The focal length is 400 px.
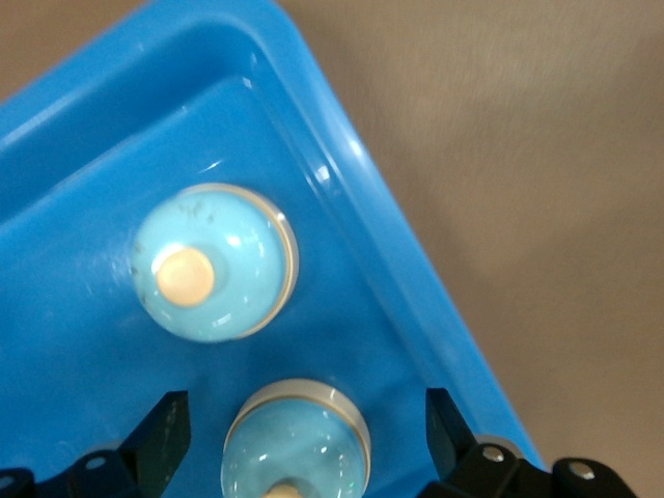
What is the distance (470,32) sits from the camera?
162 millimetres

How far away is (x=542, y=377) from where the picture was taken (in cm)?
17.6

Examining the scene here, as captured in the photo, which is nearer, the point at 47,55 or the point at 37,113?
the point at 37,113

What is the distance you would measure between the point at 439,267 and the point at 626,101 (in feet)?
0.33

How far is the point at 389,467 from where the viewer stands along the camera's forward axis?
18.3cm

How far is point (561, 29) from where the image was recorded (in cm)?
16.0

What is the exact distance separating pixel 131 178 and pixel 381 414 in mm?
153

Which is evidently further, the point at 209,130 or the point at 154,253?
the point at 209,130

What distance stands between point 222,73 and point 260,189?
0.05m

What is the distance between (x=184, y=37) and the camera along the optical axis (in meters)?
0.14

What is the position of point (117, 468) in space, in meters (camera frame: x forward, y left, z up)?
(0.101, 0.055, -0.055)

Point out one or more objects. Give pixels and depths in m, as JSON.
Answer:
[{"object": "blue bell", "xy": [297, 441], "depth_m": 0.149}]

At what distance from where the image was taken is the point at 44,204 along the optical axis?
7.06 inches

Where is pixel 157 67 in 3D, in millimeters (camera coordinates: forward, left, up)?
(148, 66, 68)

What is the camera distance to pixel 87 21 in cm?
17.3

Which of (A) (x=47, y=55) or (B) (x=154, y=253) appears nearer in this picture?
(B) (x=154, y=253)

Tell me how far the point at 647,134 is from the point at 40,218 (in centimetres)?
26.3

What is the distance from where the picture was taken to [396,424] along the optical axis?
0.18m
